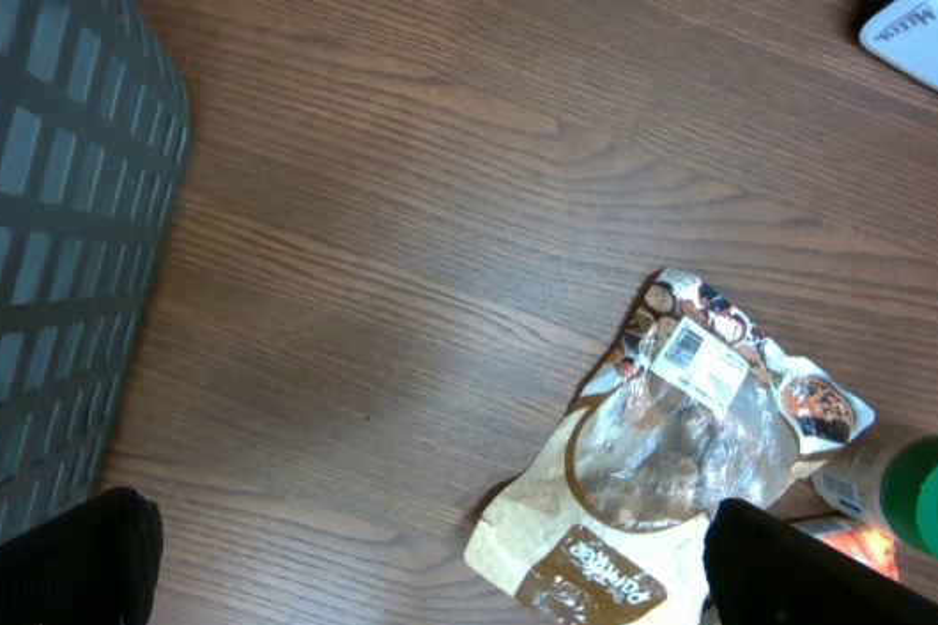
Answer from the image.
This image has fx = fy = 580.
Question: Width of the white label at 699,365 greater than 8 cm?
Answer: no

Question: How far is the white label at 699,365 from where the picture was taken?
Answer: The depth is 13.6 in.

